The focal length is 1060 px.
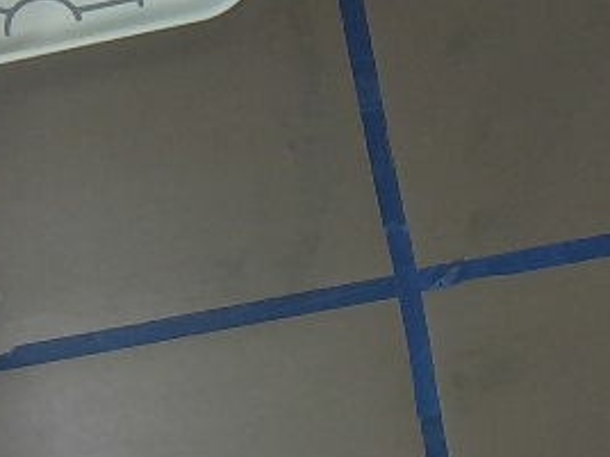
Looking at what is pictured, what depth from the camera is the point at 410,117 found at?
447mm

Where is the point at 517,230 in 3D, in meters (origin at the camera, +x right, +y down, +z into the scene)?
(0.092, 0.001, 0.453)

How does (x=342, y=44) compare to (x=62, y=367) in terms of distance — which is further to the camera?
(x=62, y=367)

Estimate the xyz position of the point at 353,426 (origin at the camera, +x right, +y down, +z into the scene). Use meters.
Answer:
(0.022, 0.089, 0.472)

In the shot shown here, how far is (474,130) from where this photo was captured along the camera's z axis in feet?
1.464

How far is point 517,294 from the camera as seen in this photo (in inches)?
18.02

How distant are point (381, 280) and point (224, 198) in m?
0.076

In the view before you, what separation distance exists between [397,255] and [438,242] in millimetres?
19

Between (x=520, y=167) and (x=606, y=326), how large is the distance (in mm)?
81

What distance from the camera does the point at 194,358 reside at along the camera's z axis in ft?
1.541

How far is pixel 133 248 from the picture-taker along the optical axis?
46.3cm

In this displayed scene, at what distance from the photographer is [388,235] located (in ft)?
1.497

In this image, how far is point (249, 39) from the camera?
17.53 inches

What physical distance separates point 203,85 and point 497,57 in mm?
122

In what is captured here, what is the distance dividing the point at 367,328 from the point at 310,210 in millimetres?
58

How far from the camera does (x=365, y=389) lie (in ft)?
1.538

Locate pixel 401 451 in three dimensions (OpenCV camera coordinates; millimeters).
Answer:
(44, 101, 473)

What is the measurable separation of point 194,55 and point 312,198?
0.251 feet

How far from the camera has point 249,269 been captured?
0.462 m
